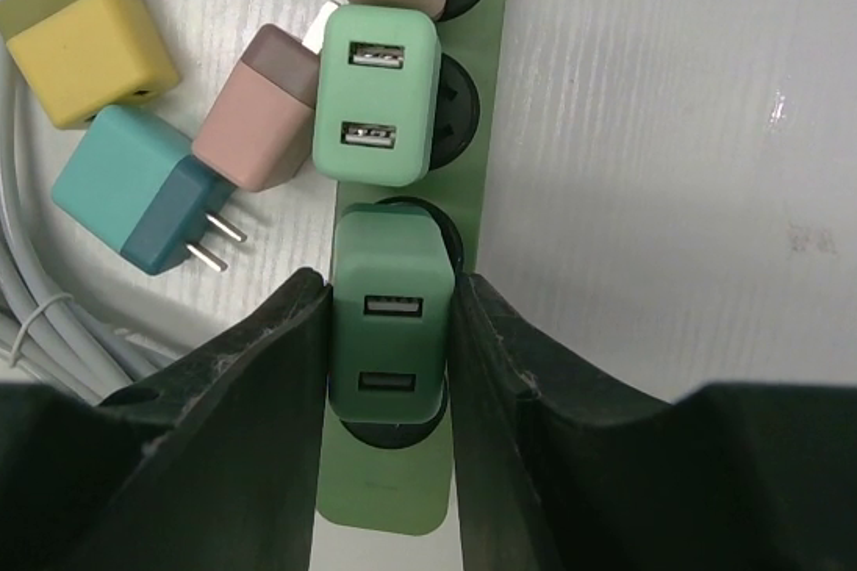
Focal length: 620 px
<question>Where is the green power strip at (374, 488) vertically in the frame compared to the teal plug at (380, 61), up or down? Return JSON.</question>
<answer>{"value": "down"}</answer>
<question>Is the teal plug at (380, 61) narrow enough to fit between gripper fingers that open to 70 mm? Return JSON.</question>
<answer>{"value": true}</answer>
